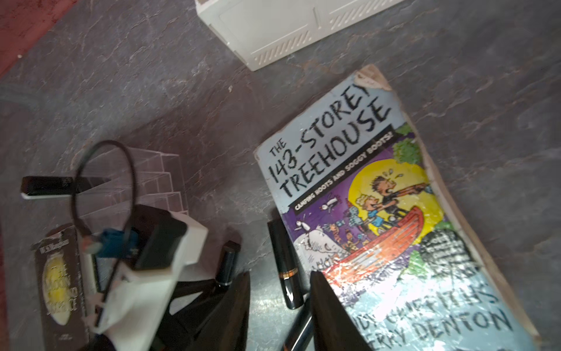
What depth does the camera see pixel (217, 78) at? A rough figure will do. 10 in, roughly.
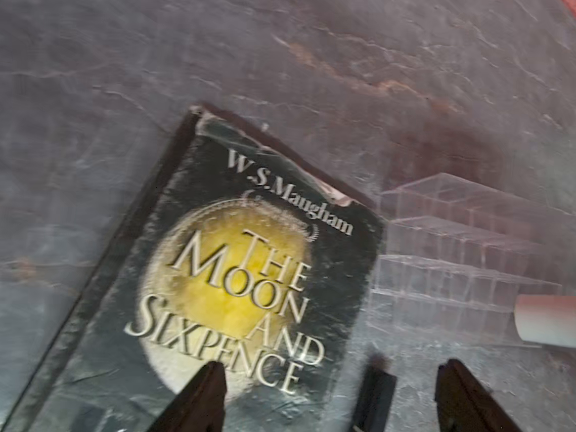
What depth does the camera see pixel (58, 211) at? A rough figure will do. 8 in, roughly.
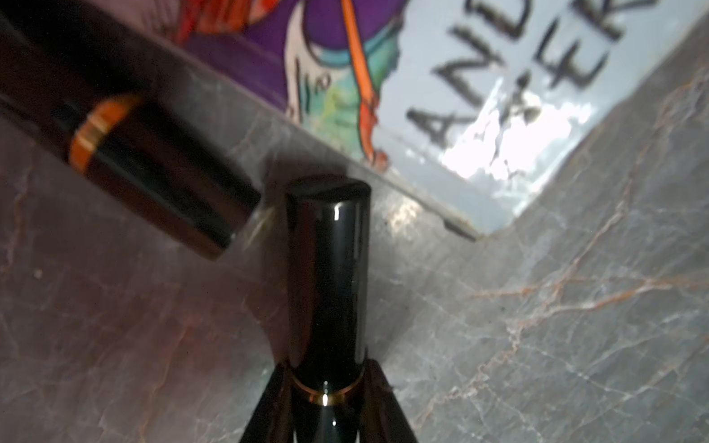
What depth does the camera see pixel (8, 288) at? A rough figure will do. 3 in, roughly.
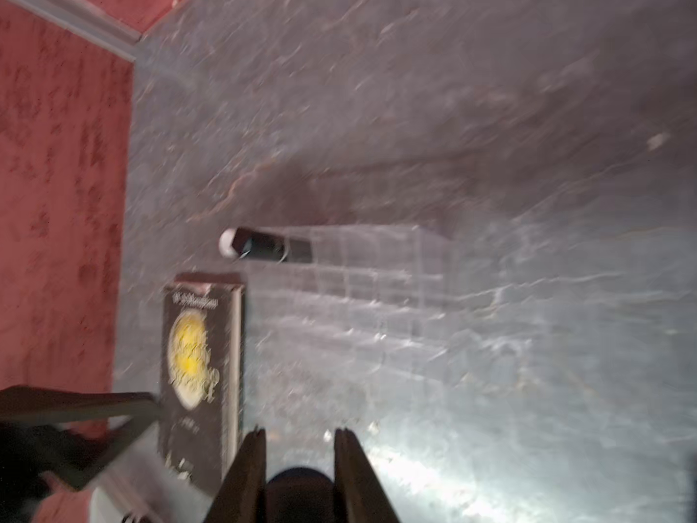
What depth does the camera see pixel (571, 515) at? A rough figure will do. 8 in, roughly.
